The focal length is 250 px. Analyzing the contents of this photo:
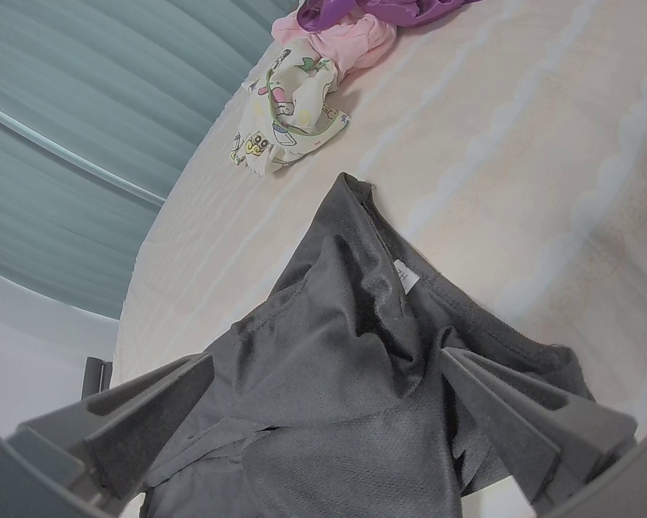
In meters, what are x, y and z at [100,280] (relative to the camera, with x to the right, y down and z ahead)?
(-1.939, 0.237, 1.709)

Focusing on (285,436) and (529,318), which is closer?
(529,318)

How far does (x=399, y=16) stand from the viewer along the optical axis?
0.616 feet

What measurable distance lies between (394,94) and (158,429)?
11.21 inches

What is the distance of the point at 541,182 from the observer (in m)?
0.103

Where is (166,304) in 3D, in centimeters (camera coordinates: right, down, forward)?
(-34.6, 10.7, 49.0)

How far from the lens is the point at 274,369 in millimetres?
169

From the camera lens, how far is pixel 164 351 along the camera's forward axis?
1.345 ft

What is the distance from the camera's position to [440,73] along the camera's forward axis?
0.172 m

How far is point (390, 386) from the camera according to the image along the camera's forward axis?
11.1 centimetres

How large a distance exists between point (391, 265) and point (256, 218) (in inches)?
8.71

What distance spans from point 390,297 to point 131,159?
5.824 ft

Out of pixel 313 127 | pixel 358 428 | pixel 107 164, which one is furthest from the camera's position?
pixel 107 164

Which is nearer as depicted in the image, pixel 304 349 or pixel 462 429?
pixel 462 429

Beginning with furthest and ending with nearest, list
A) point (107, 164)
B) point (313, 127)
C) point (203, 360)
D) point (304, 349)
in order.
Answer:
1. point (107, 164)
2. point (313, 127)
3. point (304, 349)
4. point (203, 360)

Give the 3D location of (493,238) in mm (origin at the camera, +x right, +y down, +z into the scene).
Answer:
(91, -9, 117)

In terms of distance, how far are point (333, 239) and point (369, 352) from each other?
0.081 metres

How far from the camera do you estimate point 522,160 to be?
0.113 meters

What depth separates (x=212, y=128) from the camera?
95.6 centimetres

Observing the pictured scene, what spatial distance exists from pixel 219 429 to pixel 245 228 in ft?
0.768

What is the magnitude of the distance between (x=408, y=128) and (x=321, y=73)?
11.1cm

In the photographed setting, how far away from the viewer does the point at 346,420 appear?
0.405ft

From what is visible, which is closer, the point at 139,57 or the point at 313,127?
the point at 313,127
